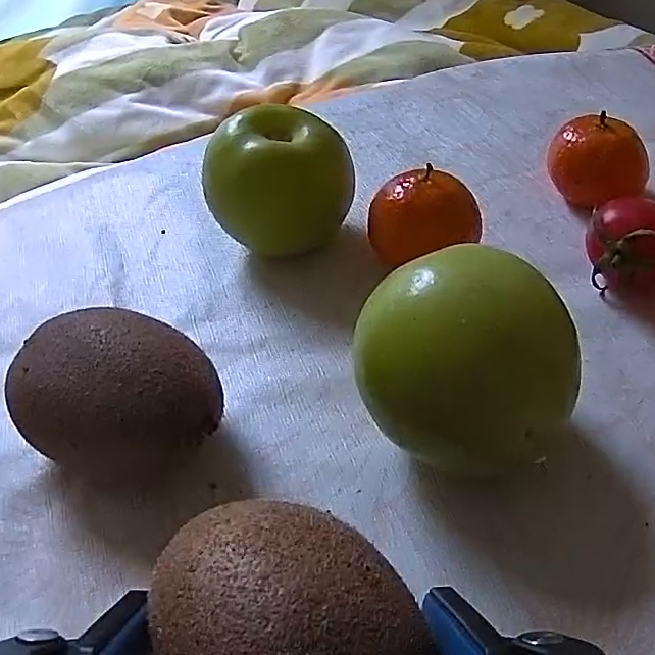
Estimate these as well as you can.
[request] Taking x as the pixel column, increasing rightward, which object would argmax over x return: the kiwi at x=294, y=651 or the green apple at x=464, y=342?
[1] the green apple
[2] the kiwi
[reply] [1] the green apple
[request] If you average the pixel positions of the green apple and the kiwi, is the result to the left or right of the kiwi?
[1] left
[2] right
[reply] [2] right
[request] Taking the top-left corner as the origin, which would have the minimum y pixel coordinate, the kiwi or the green apple?
[1] the green apple
[2] the kiwi
[reply] [1] the green apple
